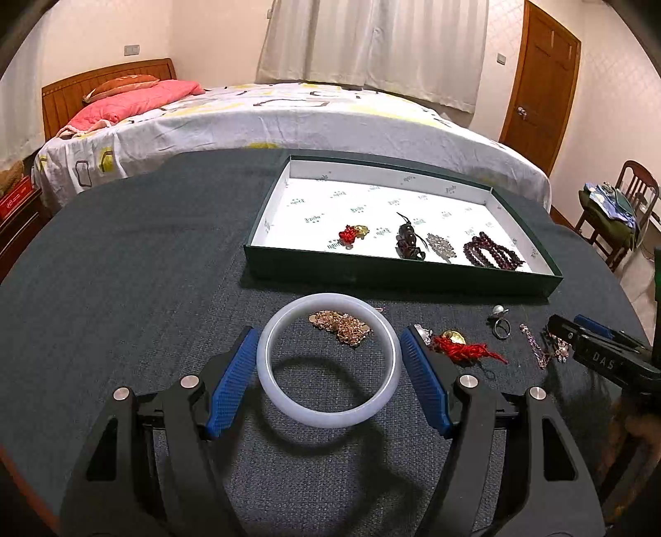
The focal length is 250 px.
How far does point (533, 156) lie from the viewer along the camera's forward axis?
170.1 cm

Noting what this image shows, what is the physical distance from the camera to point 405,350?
0.10 metres

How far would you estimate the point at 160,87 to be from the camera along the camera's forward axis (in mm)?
908

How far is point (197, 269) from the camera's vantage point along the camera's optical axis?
205 millimetres

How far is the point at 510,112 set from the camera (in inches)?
58.13

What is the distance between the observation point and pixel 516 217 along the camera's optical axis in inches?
11.34

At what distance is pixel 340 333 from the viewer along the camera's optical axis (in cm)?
17.2

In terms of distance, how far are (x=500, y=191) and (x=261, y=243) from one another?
57.5 cm

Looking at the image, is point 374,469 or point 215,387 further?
point 374,469

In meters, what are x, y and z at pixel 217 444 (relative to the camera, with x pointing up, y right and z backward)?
(-0.101, -0.064, -0.108)

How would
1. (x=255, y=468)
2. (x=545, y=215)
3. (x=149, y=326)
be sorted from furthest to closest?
(x=545, y=215) → (x=149, y=326) → (x=255, y=468)

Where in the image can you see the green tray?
(396,274)

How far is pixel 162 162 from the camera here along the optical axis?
53.6cm

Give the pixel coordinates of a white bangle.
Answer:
[280,397]

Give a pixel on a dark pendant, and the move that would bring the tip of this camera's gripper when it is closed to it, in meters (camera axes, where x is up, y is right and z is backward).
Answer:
[407, 243], offset (0.058, 0.076, -0.114)

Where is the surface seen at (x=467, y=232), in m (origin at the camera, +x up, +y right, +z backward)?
(0.044, 0.176, -0.292)

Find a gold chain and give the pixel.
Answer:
(342, 326)

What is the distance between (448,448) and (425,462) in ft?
0.06

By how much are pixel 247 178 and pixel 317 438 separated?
34.1 cm

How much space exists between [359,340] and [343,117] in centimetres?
51.7

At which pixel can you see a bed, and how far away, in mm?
(268, 119), 513 mm

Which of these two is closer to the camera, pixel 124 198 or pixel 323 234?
pixel 323 234

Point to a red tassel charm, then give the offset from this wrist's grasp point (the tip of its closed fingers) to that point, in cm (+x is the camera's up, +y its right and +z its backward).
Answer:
(458, 349), offset (-2.4, 9.1, -2.8)
